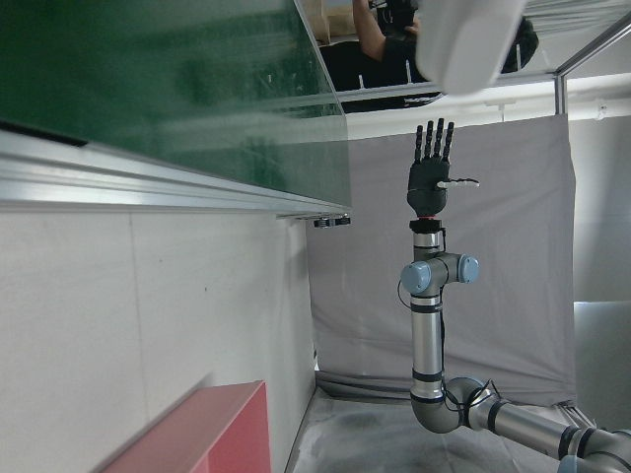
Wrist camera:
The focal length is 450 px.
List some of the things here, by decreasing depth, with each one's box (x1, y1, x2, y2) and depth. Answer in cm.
- pink box: [104, 381, 271, 473]; 54.7 cm
- green glass panel: [0, 0, 350, 205]; 31.4 cm

